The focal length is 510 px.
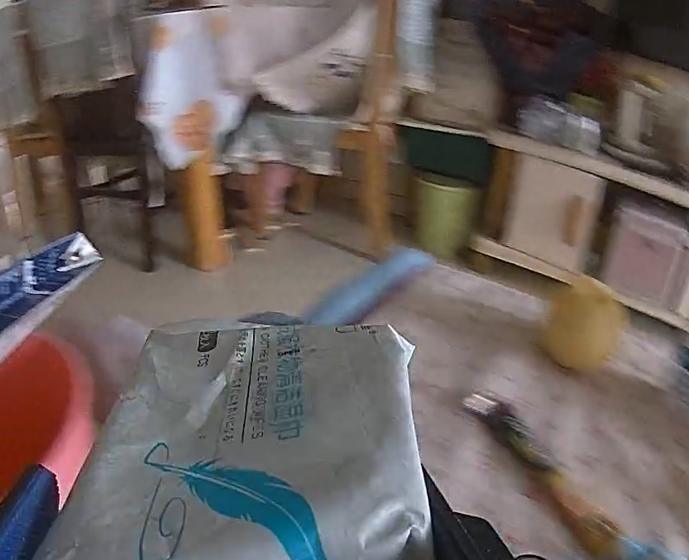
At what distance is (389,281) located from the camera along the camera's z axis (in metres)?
0.542

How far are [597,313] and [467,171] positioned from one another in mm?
1204

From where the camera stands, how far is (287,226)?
183.9cm

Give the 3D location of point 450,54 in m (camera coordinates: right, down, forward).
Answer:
(0.365, -0.713, 1.494)

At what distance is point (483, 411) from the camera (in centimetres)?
37.5

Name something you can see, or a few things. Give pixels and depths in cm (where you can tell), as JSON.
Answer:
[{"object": "green bin", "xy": [447, 214], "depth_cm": 161.2}, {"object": "round yellow fruit", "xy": [584, 331], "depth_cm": 41.4}, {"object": "milk carton", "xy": [26, 293], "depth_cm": 20.7}, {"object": "snack wrapper", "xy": [530, 450], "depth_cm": 33.5}, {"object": "TV cabinet", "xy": [678, 201]}]

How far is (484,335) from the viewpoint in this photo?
0.479 metres

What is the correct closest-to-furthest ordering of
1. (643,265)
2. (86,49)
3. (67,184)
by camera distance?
1. (86,49)
2. (643,265)
3. (67,184)

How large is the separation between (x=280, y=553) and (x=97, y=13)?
4.426ft

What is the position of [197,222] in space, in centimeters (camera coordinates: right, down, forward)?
(-42.8, -17.5, 145.4)

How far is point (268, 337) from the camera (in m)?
0.133

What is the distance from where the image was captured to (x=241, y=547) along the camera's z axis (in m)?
0.076

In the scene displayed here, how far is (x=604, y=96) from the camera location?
1.326 meters

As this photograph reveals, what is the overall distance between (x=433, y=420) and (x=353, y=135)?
1.182m

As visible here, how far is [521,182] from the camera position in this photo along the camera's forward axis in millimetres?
1398

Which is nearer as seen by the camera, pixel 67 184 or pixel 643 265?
pixel 643 265

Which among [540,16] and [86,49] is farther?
[540,16]

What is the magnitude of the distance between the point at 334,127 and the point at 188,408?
140.1cm
